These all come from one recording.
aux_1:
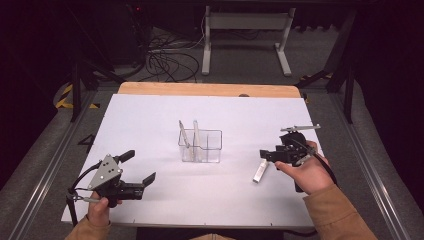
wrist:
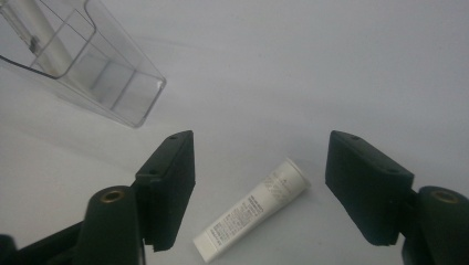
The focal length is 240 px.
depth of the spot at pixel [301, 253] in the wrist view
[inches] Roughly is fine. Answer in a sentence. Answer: Seen from the camera, the spot at pixel [301, 253] in the wrist view lies at a depth of 7in.
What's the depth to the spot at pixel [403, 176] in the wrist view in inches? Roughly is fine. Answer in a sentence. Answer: Looking through the camera, the spot at pixel [403, 176] in the wrist view is about 3in away.
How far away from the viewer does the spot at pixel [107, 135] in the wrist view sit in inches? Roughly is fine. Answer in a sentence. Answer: The spot at pixel [107, 135] in the wrist view sits 9in from the camera.
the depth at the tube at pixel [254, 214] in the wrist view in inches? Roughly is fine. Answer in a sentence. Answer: Along the camera's viewing axis, the tube at pixel [254, 214] in the wrist view is 6in out.
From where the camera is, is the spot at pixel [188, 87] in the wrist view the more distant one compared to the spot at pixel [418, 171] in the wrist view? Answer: Yes
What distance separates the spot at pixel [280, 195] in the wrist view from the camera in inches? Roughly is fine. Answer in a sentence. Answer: The range from the camera to the spot at pixel [280, 195] in the wrist view is 6in.
